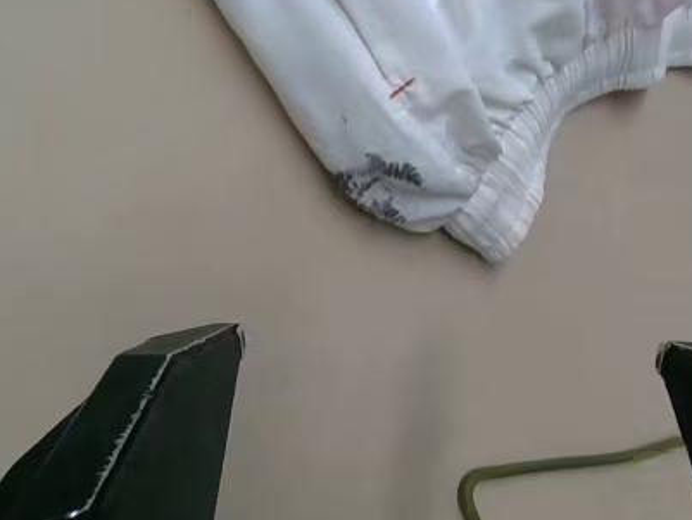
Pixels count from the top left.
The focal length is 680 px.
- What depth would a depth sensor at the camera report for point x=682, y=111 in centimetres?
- Depth: 28.5 cm.
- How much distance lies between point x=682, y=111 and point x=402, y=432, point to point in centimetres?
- I'd say 19.7 cm.
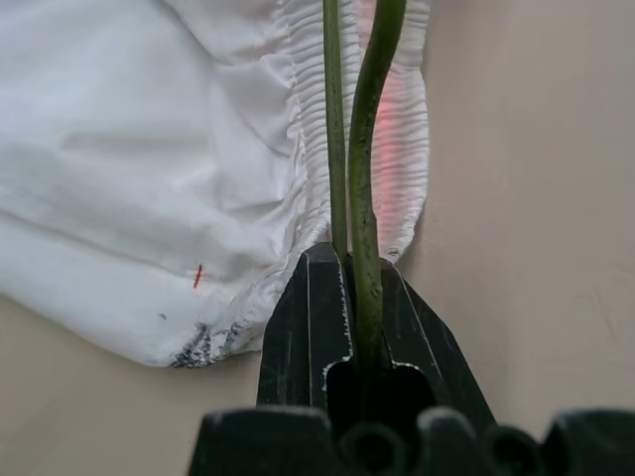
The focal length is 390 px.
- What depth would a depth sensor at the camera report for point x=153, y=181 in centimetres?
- Depth: 13.1 cm.
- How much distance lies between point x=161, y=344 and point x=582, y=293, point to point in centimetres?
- I'd say 13.6 cm.
